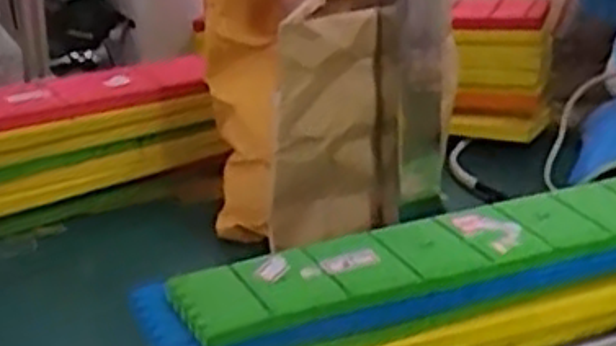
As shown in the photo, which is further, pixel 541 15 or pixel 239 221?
pixel 541 15

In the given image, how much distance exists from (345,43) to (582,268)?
199mm

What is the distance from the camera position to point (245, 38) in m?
0.749

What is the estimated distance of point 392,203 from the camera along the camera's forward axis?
663mm

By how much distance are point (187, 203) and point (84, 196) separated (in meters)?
0.087

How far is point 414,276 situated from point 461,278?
3.0 cm

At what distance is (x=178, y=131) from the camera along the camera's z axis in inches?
32.85

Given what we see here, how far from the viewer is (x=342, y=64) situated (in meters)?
0.607

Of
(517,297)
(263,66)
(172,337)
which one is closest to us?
(172,337)

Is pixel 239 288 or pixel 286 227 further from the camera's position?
pixel 286 227

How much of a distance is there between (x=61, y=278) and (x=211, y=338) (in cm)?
27.1

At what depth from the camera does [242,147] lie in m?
0.752

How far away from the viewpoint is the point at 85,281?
745 millimetres

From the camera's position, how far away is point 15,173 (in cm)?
76.0

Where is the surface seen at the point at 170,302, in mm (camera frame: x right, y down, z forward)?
(-76, 72, 555)

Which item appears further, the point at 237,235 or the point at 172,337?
the point at 237,235

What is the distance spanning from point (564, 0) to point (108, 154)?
482 millimetres

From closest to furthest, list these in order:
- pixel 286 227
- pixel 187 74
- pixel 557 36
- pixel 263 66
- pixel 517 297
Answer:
1. pixel 517 297
2. pixel 286 227
3. pixel 263 66
4. pixel 187 74
5. pixel 557 36

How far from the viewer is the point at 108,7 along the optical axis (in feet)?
3.350

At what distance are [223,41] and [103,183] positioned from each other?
6.58 inches

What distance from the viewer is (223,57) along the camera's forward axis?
0.740 meters

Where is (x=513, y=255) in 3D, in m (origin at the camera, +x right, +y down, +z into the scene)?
(0.120, 0.048, 0.584)

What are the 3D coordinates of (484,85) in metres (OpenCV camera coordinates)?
(0.159, -0.079, 0.899)
